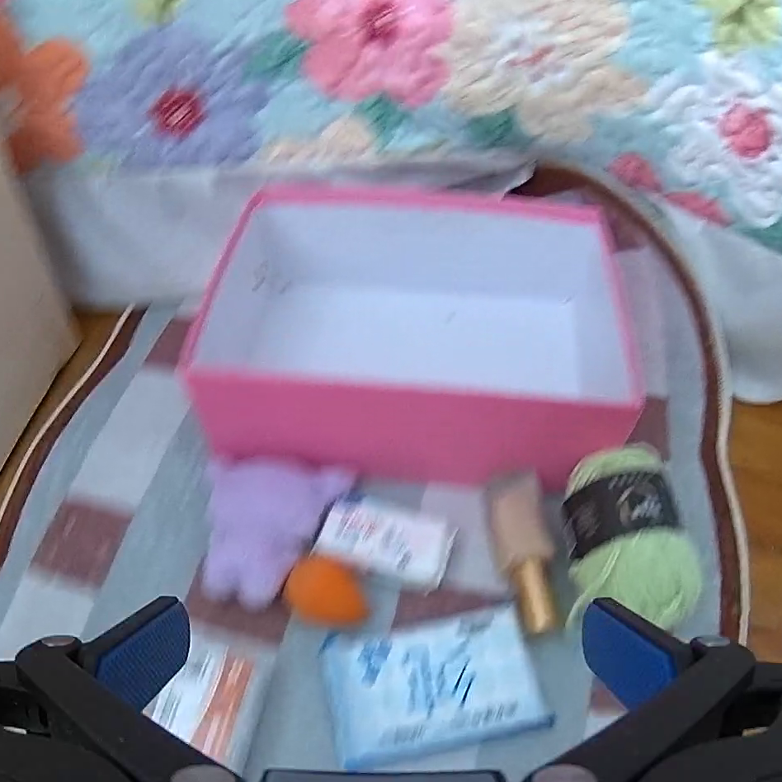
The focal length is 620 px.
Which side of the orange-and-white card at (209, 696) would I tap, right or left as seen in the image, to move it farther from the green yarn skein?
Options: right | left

right

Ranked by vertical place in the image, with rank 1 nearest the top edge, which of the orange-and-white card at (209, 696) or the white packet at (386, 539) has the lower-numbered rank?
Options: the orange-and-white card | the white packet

the white packet

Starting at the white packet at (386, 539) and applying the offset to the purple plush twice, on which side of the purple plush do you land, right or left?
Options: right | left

left

